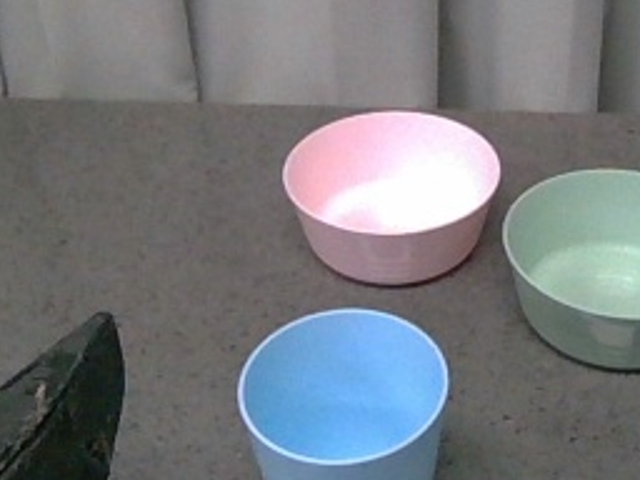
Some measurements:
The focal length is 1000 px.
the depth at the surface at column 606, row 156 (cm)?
63.4 cm.
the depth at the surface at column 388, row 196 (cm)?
60.5 cm.
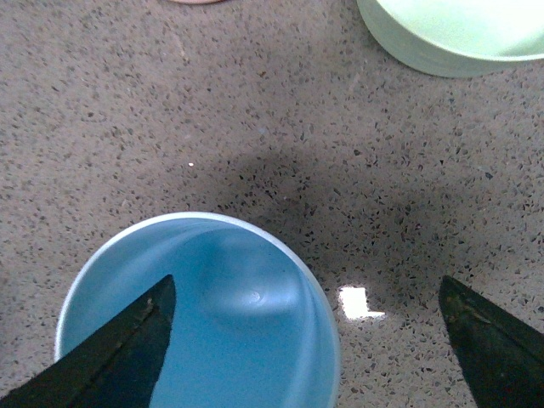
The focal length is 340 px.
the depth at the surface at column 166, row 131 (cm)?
17.2 cm.
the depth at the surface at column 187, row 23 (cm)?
17.2 cm.
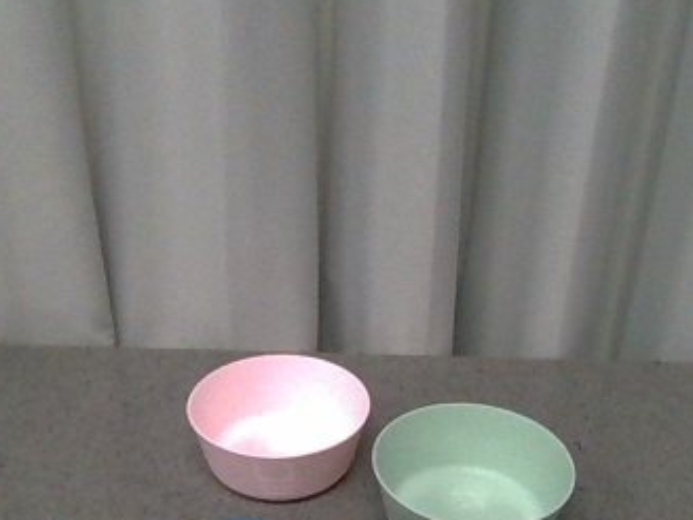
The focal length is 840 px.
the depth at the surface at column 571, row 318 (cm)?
70.4 cm.
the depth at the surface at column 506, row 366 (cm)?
68.9 cm.
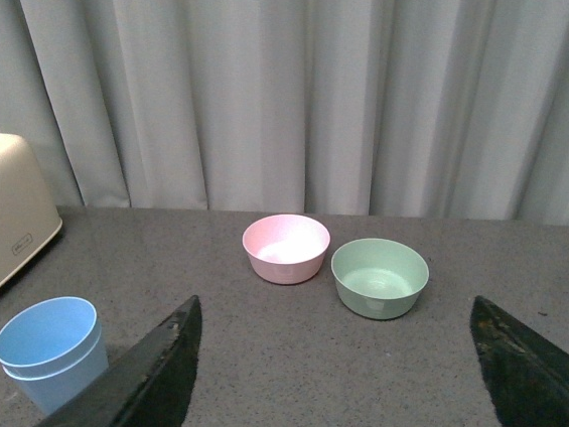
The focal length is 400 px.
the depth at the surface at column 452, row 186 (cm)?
70.4 cm.
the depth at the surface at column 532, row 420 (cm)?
7.6 cm.
